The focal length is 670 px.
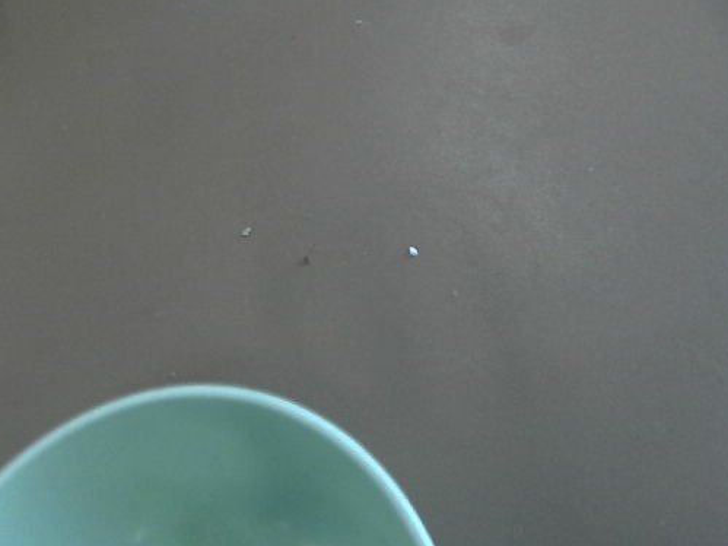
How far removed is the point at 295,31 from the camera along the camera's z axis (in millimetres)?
273

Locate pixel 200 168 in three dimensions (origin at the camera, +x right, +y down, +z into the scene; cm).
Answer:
(-6.1, -3.9, 25.8)

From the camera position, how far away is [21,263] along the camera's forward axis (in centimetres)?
26.2

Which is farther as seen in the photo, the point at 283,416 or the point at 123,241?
the point at 123,241

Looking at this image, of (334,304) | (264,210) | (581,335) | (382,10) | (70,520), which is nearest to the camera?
(70,520)

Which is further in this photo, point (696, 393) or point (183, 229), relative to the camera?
point (183, 229)

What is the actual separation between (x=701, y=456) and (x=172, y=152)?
0.209 metres

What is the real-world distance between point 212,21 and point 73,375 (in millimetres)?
153

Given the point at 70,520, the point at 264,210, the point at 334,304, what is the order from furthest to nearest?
the point at 264,210, the point at 334,304, the point at 70,520

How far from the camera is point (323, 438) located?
197mm

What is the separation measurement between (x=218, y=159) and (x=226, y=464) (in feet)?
0.392

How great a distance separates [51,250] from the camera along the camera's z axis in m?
0.261

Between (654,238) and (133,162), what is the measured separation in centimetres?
19.2

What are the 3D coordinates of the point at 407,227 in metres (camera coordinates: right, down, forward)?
(0.015, -0.015, 0.226)

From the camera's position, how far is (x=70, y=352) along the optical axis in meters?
0.241

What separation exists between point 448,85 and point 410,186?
0.139 feet

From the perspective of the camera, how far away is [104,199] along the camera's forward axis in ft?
0.866

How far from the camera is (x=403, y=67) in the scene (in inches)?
9.92

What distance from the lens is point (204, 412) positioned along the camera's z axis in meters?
0.182

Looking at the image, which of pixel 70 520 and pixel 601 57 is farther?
pixel 601 57

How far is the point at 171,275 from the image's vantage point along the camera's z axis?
0.796 feet

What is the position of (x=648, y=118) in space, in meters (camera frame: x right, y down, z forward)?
(0.093, -0.051, 0.218)

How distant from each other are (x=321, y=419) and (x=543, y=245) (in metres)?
0.087
